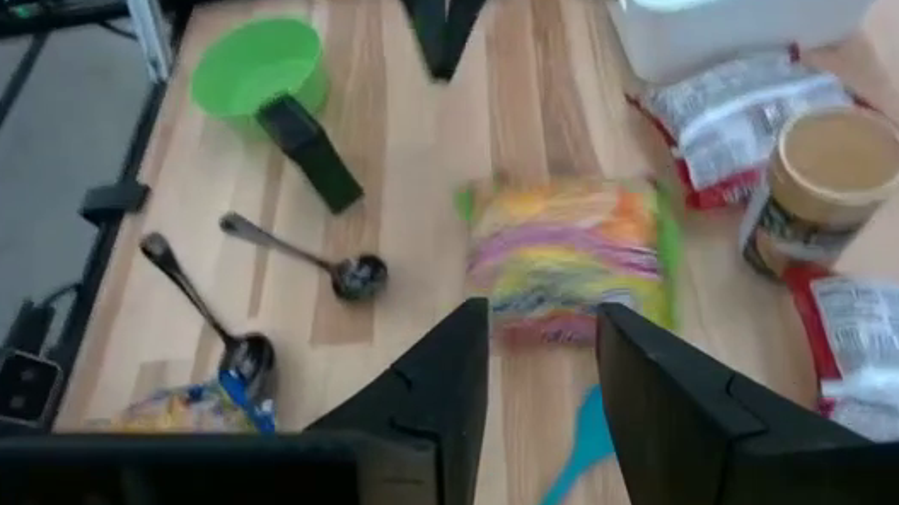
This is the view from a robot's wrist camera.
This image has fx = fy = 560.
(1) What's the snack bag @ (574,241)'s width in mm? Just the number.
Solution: 135
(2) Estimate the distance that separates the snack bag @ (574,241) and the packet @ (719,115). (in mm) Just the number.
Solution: 135
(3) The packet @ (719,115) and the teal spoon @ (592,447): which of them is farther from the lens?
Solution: packet
